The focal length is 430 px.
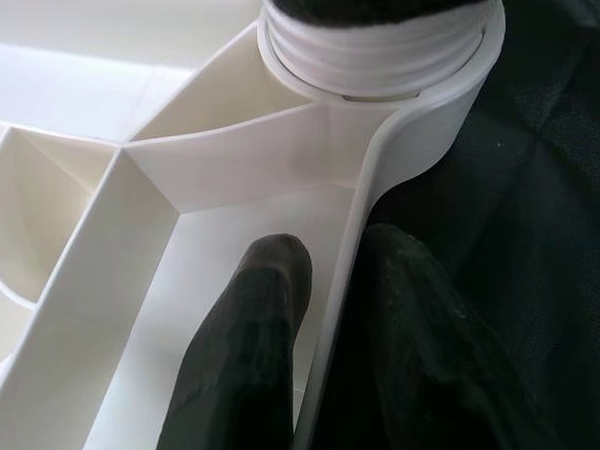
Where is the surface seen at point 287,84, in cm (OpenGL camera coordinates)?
(-0.3, 3.3, -9.8)

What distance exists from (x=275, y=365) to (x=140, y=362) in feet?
0.245

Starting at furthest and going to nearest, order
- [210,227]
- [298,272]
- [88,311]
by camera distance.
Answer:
[210,227], [88,311], [298,272]

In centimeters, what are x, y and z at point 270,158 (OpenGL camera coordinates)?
(-0.8, 1.7, -11.0)

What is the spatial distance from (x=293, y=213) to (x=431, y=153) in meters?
0.043

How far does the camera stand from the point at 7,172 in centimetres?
11.8

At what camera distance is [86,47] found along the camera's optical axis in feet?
0.559

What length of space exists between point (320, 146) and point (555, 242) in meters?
0.065

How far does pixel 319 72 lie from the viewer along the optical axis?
0.294 ft

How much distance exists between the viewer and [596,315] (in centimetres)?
10.0

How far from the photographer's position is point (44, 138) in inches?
4.62

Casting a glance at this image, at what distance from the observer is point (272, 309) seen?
2.61 inches

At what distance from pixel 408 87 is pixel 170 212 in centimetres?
8.2

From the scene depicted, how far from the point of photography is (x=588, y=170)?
0.381 feet

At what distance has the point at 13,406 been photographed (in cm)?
8.8

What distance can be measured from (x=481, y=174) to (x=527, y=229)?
1.9 cm

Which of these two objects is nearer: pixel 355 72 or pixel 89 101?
pixel 355 72

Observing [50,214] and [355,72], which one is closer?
[355,72]

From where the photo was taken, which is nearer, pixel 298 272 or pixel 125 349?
pixel 298 272

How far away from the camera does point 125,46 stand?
16.4cm

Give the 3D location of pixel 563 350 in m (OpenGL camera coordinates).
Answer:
(0.060, -0.029, -0.098)

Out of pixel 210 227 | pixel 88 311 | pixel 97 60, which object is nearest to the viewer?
pixel 88 311
